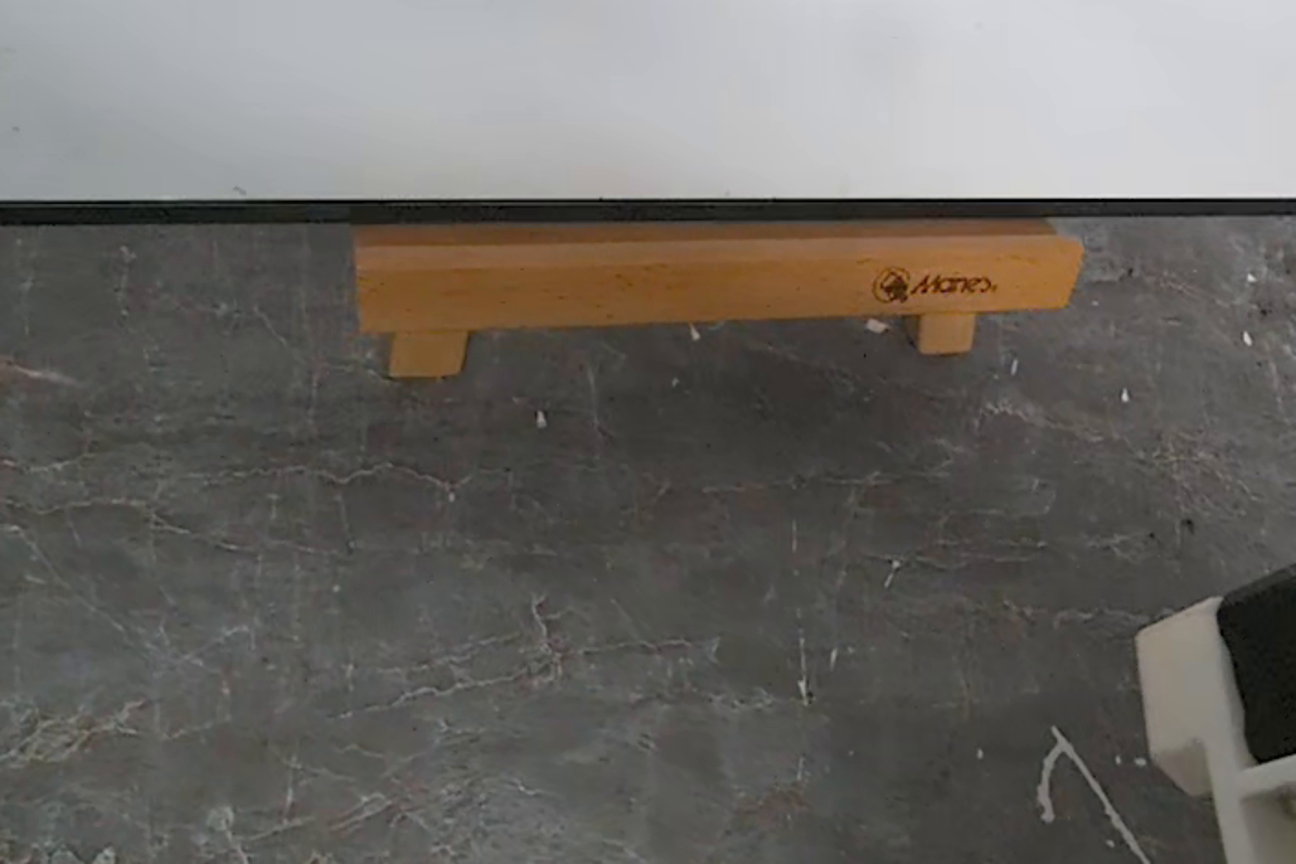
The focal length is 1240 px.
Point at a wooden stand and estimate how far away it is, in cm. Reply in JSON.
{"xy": [451, 282], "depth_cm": 28.6}
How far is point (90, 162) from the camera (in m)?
0.265
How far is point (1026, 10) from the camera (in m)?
0.308
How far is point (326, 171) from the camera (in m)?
0.282
